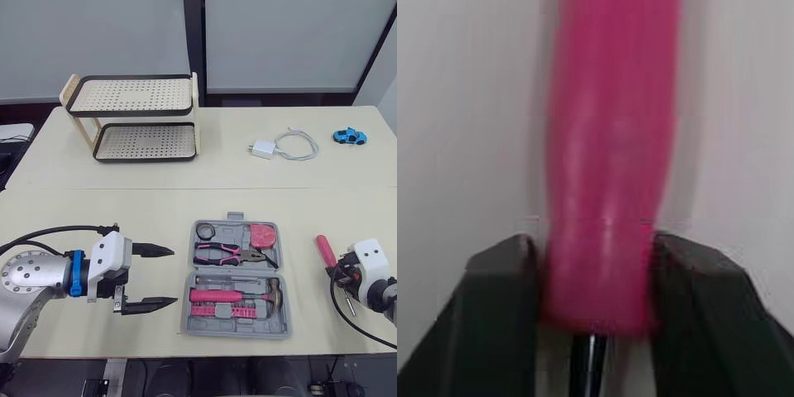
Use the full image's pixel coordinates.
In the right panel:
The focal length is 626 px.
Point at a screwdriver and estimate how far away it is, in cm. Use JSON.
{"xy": [618, 50], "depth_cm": 9.7}
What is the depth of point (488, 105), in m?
0.11
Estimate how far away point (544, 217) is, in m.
0.10
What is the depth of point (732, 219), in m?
0.10
